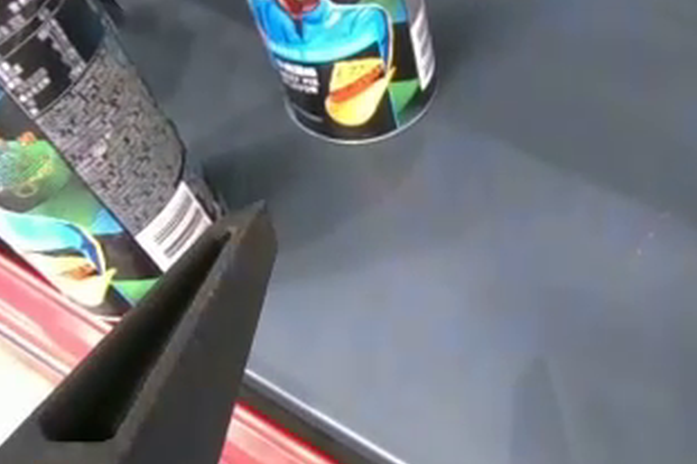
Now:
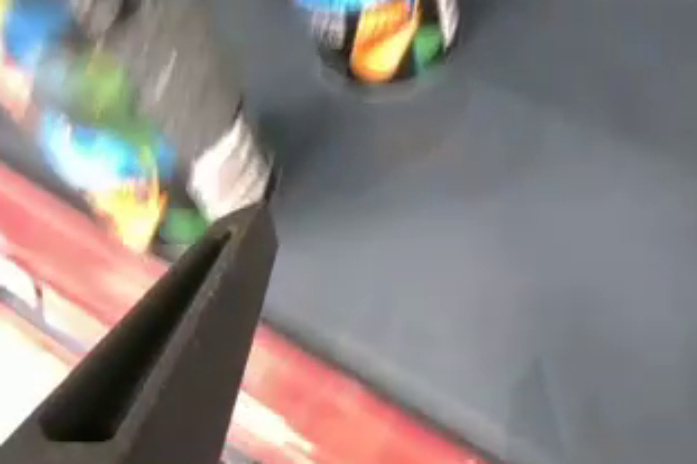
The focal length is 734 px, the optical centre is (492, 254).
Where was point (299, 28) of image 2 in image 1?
[272, 69]
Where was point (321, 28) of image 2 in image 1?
[294, 76]
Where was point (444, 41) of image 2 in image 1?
[421, 87]
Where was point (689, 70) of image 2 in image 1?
[670, 111]
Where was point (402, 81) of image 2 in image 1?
[378, 126]
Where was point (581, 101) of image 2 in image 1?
[561, 146]
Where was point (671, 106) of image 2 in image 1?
[652, 150]
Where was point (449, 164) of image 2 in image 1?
[427, 215]
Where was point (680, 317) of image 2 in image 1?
[663, 376]
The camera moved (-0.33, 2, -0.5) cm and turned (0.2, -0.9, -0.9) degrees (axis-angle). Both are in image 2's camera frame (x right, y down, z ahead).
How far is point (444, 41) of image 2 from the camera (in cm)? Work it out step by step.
In image 1: (421, 87)
Lens distortion: small
Corrected for the turn = (421, 87) rotated by (-0.2, 0.9, 0.9) degrees = (435, 89)
Parallax in y = 89 - 41 = 48 px
Pixels from centre = 89 - 254 = -165 px
Depth = (focal length * move down - pixels from centre * move ahead) / parallax = (734 * 2 - (-165) * (-0.5)) / 48 = (1468 - 82.5) / 48 = 1385.5 / 48 = 28.9 cm
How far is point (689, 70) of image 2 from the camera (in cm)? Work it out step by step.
In image 1: (670, 111)
Lens distortion: small
Corrected for the turn = (670, 111) rotated by (-0.2, 0.9, 0.9) degrees = (684, 116)
Parallax in y = 116 - 70 = 46 px
Pixels from centre = 116 - 254 = -138 px
Depth = (focal length * move down - pixels from centre * move ahead) / parallax = (734 * 2 - (-138) * (-0.5)) / 46 = (1468 - 69) / 46 = 1399 / 46 = 30.4 cm
